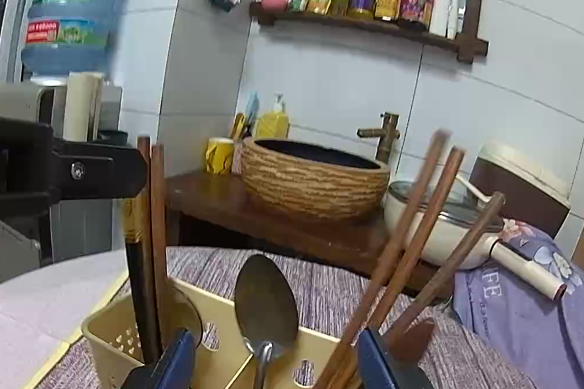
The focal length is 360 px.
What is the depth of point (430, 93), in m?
0.952
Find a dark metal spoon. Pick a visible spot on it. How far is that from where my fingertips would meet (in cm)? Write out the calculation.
Where the fingertips would meet: at (276, 339), depth ≈ 12.9 cm
Dark metal spoon: at (266, 305), depth ≈ 17.6 cm
Forward = object depth - fingertip depth = 17.6 - 12.9 = 4.7 cm
Right of the fingertips ≈ -0.5 cm
Down from the fingertips ≈ -0.5 cm
Straight-line distance = √(forward² + right² + down²) = √(4.7² + (-0.5)² + (-0.5)²) = 4.8 cm
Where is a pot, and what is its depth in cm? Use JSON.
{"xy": [459, 214], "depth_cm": 65.1}
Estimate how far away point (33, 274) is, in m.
0.421
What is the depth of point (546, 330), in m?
0.506
